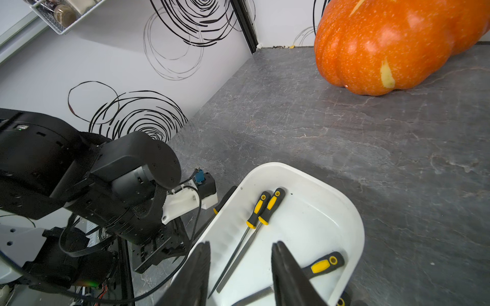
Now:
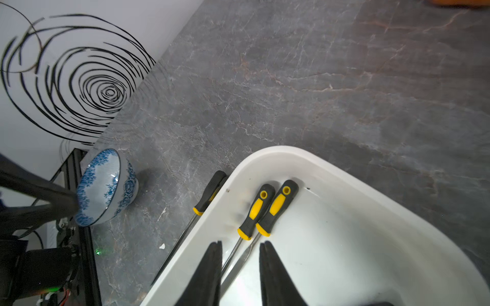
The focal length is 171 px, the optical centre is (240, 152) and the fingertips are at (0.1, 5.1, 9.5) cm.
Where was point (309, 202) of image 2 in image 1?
[292, 202]
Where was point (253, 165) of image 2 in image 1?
[257, 174]
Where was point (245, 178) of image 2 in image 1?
[252, 183]
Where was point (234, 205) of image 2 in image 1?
[244, 202]
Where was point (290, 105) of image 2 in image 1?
[281, 146]
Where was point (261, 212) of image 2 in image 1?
[262, 208]
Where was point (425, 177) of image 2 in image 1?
[356, 182]
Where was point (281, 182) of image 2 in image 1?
[275, 191]
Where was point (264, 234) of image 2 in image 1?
[264, 223]
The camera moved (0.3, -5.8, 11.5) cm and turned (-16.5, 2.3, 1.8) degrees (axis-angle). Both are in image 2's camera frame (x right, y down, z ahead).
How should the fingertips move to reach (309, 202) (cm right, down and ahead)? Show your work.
Same point in image 1: (292, 202)
Lens distortion: small
With the camera's turn undone = (292, 202) rotated by (16.5, -2.3, -1.8) degrees = (283, 150)
Parallax in y = 150 - 202 = -52 px
Pixels from centre = 150 - 152 = -2 px
Depth = (focal length × move down - pixels from centre × move ahead) / parallax = (171 × (-5.8) - (-2) × 11.5) / (-52) = (-991.8 - (-23)) / (-52) = -968.8 / (-52) = 18.6 cm
Right of the camera ≈ 7.5 cm
Down from the camera ≈ 5.1 cm
From the fingertips = (right, down, depth) - fingertips = (7.5, 5.1, 18.6) - (0.1, 5.1, 9.5) = (7.4, 0.0, 9.1) cm
Between the fingers? no
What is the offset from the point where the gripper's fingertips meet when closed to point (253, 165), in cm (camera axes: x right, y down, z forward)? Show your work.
Same point in image 1: (257, 174)
Lens distortion: small
With the camera's turn undone = (257, 174) rotated by (16.5, -2.3, -1.8) degrees = (250, 124)
Parallax in y = 124 - 165 = -41 px
Pixels from centre = 124 - 152 = -28 px
Depth = (focal length × move down - pixels from centre × move ahead) / parallax = (171 × (-5.8) - (-28) × 11.5) / (-41) = (-991.8 - (-322)) / (-41) = -669.8 / (-41) = 16.3 cm
Right of the camera = (x - centre x) × depth / focal length = (253 - 240) × 16.3 / 171 = 1.2 cm
Down from the camera = (y - centre y) × depth / focal length = (165 - 152) × 16.3 / 171 = 1.2 cm
From the fingertips = (right, down, depth) - fingertips = (1.2, 1.2, 16.3) - (0.1, 5.1, 9.5) = (1.1, -3.9, 6.8) cm
Between the fingers? no
